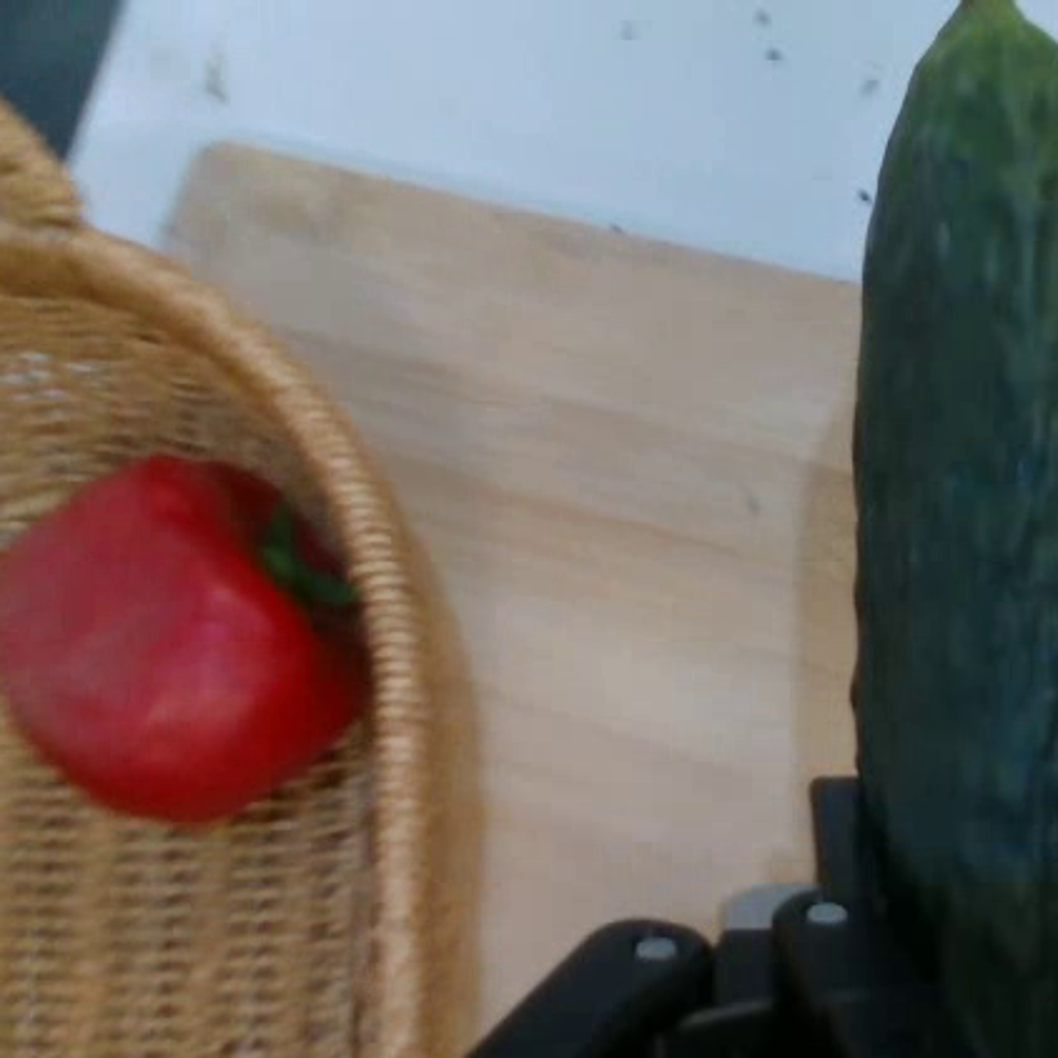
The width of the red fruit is 7 cm.
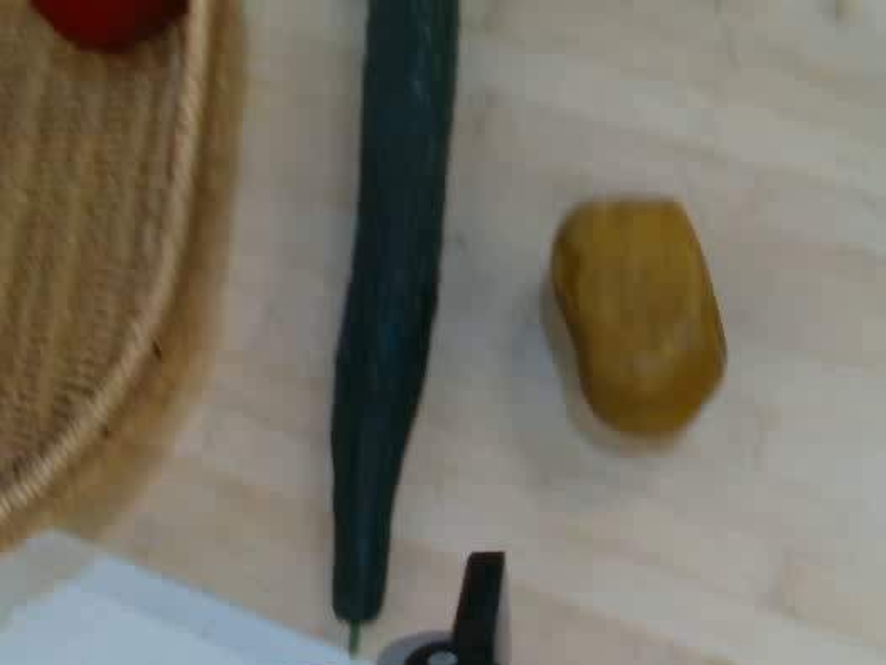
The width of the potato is 5 cm.
